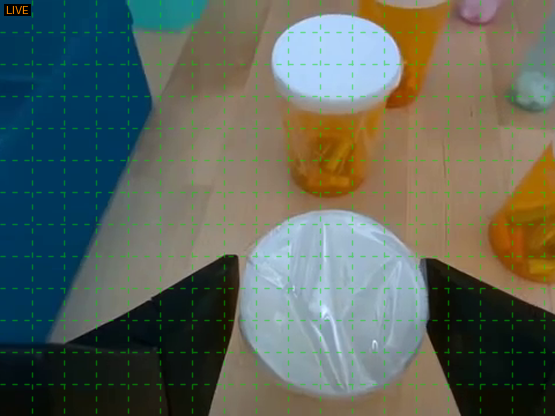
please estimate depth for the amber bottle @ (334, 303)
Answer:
0.090 m
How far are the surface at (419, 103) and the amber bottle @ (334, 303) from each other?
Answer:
0.156 m
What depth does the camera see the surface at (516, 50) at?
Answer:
0.222 m
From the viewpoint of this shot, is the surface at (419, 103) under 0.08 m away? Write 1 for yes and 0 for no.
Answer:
0
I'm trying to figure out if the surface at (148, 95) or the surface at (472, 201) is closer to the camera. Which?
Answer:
the surface at (472, 201)
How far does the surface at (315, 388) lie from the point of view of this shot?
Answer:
0.085 m
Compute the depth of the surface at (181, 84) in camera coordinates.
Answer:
0.227 m
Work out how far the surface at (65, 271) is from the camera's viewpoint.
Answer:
0.159 m
